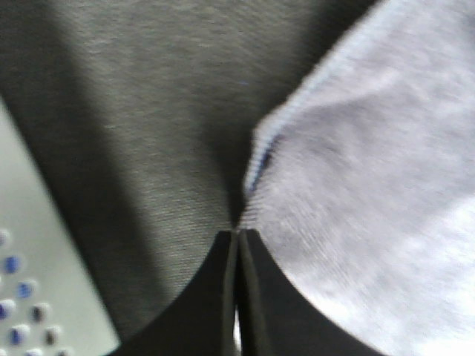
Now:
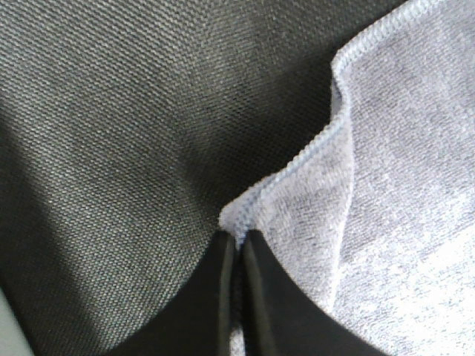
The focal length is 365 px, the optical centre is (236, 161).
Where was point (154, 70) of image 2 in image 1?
out of view
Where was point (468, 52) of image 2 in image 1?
out of view
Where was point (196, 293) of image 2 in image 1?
on the gripper
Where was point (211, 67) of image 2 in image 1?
out of view
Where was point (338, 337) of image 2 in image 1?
on the gripper
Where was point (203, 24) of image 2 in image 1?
out of view
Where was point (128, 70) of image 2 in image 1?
out of view
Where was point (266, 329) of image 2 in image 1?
on the gripper
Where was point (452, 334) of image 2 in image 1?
out of view
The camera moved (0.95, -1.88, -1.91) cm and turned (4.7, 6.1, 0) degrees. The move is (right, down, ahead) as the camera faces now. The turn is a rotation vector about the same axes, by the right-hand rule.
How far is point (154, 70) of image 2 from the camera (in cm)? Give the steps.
Same point in image 1: out of view, so can't triangulate
Estimated depth ≈ 13.7 cm
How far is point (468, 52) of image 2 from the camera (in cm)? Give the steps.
Same point in image 1: out of view, so can't triangulate
Estimated depth ≈ 12.9 cm
